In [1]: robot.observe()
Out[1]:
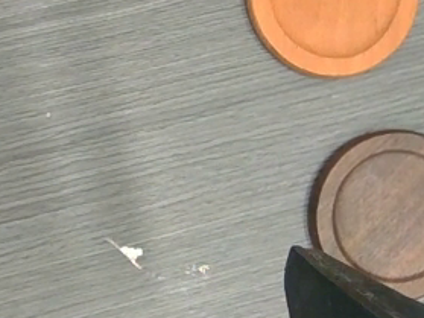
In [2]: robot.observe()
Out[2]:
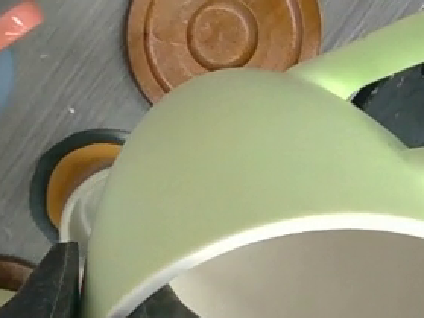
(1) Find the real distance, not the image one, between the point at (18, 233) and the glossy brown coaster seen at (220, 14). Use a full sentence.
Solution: The real-world distance between the point at (18, 233) and the glossy brown coaster seen at (220, 14) is approximately 16.7 cm.
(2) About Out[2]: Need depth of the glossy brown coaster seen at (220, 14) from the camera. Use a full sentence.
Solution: The z-distance from the camera to the glossy brown coaster seen at (220, 14) is 36.8 cm.
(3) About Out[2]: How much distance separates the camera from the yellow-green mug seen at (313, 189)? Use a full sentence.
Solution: The yellow-green mug seen at (313, 189) lies at roughly 10.4 cm from the camera.
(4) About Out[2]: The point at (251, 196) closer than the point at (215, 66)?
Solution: Yes
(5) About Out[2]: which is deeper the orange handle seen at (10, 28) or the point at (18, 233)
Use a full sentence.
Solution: Of the orange handle seen at (10, 28) and the point at (18, 233), the more remote from the camera is the point at (18, 233).
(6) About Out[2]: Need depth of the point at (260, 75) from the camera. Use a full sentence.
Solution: Measured from the camera, the point at (260, 75) is 15.3 cm away.
